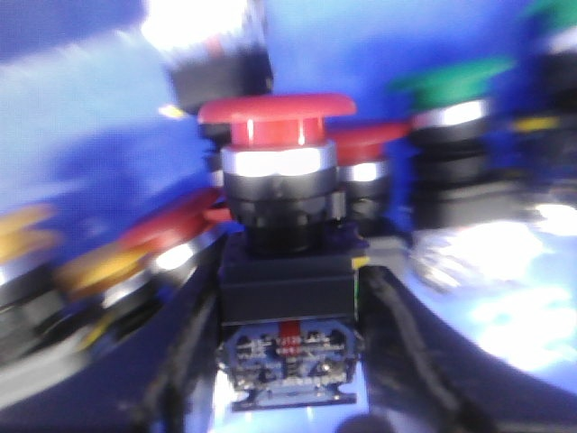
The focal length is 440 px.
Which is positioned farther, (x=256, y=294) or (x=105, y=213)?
(x=105, y=213)

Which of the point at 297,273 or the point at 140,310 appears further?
the point at 140,310

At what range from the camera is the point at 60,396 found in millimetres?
63

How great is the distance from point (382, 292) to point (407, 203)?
3.02 inches

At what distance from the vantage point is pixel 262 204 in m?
0.103

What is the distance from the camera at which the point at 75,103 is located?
18.6 centimetres

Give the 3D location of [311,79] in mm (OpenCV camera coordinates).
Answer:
(9, -49, 187)

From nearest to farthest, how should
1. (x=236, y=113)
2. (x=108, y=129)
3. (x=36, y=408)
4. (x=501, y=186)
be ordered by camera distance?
(x=36, y=408) → (x=236, y=113) → (x=501, y=186) → (x=108, y=129)

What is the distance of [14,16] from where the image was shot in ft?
0.591

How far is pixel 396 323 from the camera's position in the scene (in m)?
0.088

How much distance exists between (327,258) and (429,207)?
0.074 m

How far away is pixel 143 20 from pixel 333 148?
12.0 centimetres

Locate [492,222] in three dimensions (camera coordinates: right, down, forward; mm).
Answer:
(76, 10, 165)

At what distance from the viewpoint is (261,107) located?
0.315 ft

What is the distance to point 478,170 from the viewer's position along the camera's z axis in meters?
0.164

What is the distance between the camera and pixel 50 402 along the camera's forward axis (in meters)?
0.061

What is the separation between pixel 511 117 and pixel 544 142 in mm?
18

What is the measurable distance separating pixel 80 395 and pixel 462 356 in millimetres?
60

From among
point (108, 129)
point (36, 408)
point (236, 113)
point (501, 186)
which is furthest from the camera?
point (108, 129)

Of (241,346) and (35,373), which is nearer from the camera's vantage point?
(241,346)

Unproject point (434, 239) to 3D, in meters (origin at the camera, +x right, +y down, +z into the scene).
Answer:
(0.054, 0.016, 0.166)

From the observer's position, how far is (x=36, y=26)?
18.1 cm

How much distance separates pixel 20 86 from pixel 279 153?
14.4 centimetres
